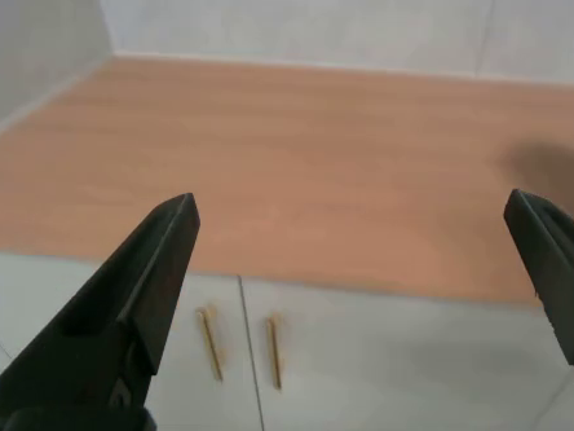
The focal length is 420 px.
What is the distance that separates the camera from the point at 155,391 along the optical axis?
0.72 metres

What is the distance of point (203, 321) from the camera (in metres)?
0.52

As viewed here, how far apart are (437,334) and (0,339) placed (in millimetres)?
623

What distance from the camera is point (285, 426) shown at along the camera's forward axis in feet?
2.45

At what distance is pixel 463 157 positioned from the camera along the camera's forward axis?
0.62m

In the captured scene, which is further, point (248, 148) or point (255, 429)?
point (255, 429)

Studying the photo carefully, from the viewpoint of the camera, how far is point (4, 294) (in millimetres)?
553

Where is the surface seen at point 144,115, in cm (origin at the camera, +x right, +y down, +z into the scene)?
(-23.7, -16.6, 72.7)

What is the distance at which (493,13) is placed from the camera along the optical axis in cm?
79.4

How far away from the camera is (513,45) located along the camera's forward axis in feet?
2.70

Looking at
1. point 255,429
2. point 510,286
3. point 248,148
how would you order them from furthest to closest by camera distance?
point 255,429
point 248,148
point 510,286

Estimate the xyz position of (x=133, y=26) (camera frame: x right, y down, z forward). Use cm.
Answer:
(-32.8, -40.7, 93.8)

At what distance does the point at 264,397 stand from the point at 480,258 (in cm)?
41.9

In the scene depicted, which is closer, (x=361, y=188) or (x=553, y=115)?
(x=361, y=188)

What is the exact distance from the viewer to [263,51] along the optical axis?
92.1 centimetres

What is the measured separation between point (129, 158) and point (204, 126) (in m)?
0.13

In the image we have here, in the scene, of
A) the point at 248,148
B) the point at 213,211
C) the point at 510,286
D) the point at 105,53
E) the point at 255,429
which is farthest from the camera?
the point at 105,53

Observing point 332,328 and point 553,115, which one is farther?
point 553,115

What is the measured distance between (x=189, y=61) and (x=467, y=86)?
1.947ft

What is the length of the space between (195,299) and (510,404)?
1.562ft

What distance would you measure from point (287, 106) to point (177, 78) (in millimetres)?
252

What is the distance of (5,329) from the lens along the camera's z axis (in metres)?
0.62

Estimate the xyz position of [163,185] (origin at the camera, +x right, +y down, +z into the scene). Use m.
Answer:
(-0.161, -0.039, 0.568)
